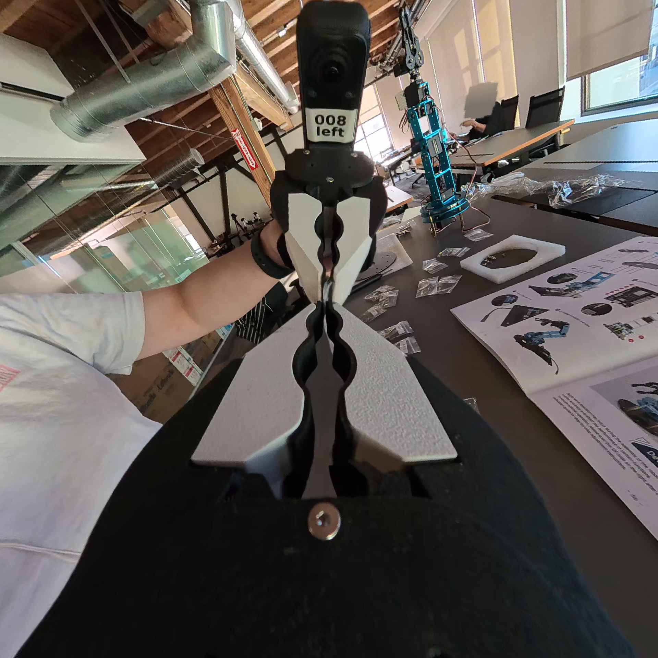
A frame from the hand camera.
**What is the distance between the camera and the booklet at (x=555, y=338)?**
About 0.31 metres

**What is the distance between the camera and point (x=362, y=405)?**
About 0.08 metres

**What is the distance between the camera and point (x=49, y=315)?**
About 0.35 metres

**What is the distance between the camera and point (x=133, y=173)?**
About 3.89 metres

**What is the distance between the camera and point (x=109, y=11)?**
About 2.56 metres

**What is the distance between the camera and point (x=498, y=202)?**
About 0.77 metres

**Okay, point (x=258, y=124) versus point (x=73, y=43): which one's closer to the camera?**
Point (x=73, y=43)

